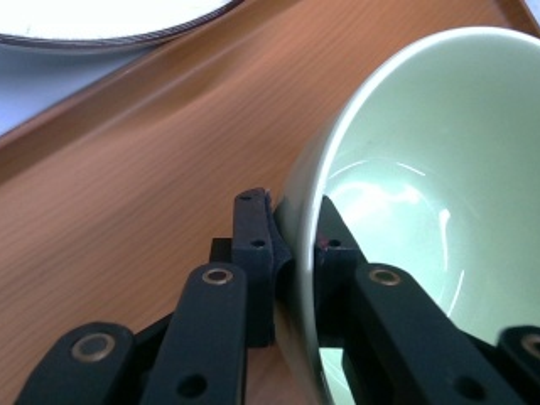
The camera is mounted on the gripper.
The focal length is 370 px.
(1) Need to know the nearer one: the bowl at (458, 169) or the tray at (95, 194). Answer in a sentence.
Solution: The bowl at (458, 169) and the tray at (95, 194) differ in depth, and the closer of them is the tray.
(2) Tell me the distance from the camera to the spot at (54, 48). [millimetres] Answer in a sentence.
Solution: In this image, the depth of the spot at (54, 48) is roughly 89 mm.
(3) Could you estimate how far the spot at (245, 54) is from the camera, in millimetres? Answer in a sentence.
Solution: From the lens, the spot at (245, 54) is about 147 mm away.
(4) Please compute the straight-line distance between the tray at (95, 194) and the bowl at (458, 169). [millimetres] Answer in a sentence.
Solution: The Euclidean distance from the tray at (95, 194) to the bowl at (458, 169) measures 133 mm.
